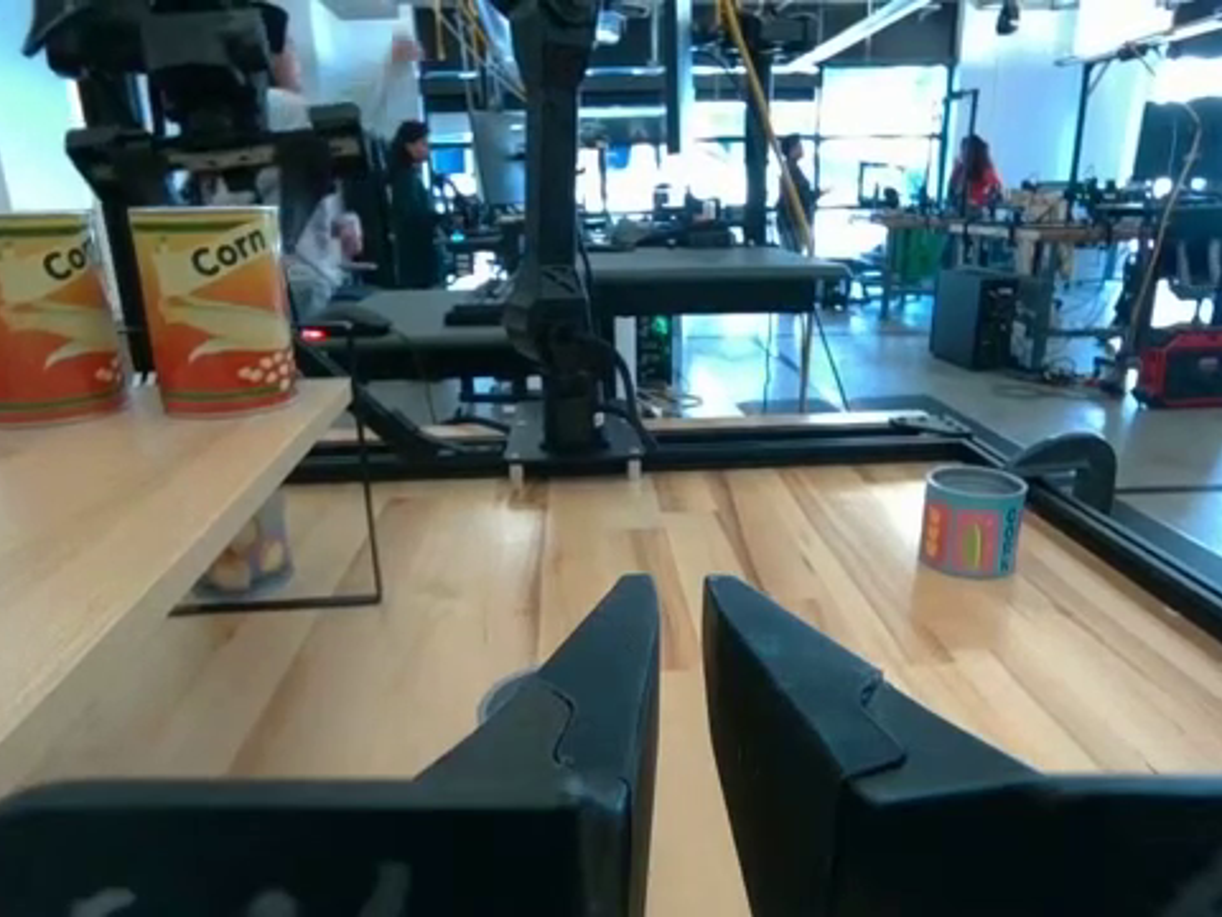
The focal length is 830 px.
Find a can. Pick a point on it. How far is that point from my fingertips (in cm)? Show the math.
Where the fingertips would meet: pixel (695, 601), depth ≈ 10.9 cm
Can: pixel (19, 263), depth ≈ 37.1 cm
Forward = object depth - fingertip depth = 37.1 - 10.9 = 26.2 cm
Right of the fingertips ≈ -28.2 cm
Down from the fingertips ≈ -10.8 cm
Distance = √(forward² + right² + down²) = √(26.2² + (-28.2)² + (-10.8)²) = 40.0 cm
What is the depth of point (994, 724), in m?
0.40
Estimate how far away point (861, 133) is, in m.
4.83
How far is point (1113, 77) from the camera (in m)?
4.49
